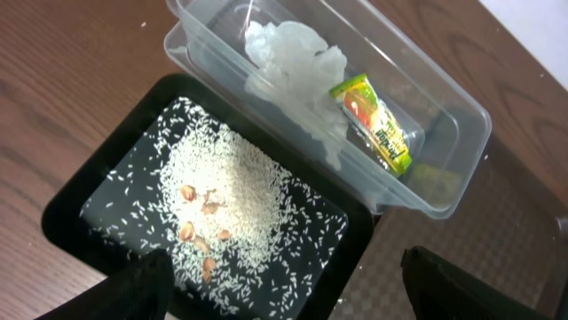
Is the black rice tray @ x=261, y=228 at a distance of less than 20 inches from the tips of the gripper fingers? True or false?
true
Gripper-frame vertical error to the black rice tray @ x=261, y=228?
5.3 inches down
